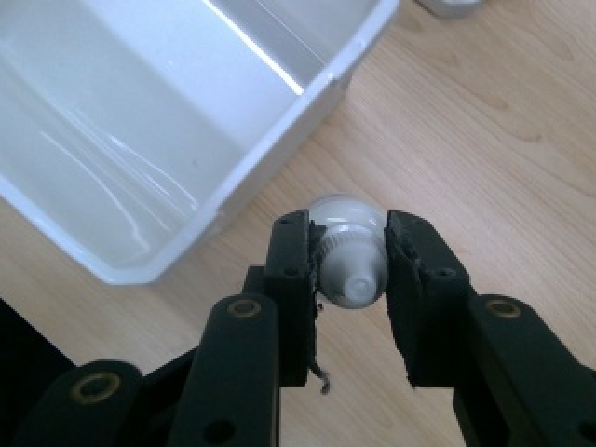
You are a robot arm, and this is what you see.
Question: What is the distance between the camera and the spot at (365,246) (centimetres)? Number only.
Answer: 9.5

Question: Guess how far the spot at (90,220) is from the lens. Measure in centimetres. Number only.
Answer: 29.7

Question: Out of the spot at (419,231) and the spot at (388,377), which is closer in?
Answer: spot at (419,231)

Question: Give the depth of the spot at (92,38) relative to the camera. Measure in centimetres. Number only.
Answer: 29.1

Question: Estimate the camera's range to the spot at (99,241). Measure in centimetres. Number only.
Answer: 29.7

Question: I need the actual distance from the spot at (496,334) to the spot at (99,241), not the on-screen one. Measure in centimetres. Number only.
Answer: 29.2

